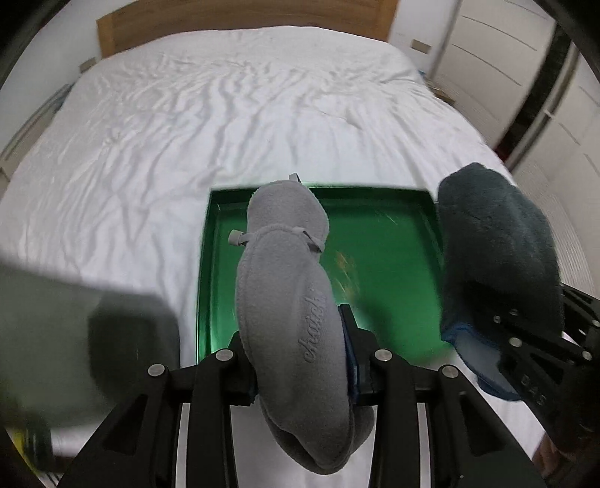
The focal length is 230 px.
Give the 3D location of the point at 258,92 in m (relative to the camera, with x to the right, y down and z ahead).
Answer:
(-0.092, -0.354, 0.406)

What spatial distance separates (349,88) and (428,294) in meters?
0.55

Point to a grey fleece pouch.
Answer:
(288, 285)

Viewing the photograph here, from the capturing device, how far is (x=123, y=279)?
0.19 meters

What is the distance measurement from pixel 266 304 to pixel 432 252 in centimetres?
25.4

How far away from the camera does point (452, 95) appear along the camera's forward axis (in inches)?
40.81

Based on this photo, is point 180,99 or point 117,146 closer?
point 117,146

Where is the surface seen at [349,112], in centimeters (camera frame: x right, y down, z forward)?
(9.8, -28.9, 40.0)

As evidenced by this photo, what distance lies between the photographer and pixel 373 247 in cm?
25.0

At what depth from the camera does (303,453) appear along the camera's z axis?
0.07 meters

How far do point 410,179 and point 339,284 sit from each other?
0.705 feet

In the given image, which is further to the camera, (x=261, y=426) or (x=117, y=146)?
(x=117, y=146)

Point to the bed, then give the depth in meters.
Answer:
[187,124], 0.322 meters

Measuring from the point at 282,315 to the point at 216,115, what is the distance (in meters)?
0.41

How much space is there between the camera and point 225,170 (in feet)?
0.89

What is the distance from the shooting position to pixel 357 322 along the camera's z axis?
0.683ft

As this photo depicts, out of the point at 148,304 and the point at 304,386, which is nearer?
the point at 304,386

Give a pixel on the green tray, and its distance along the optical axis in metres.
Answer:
[217, 285], 0.211 metres

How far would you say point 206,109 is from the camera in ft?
1.15

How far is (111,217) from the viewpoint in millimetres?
220
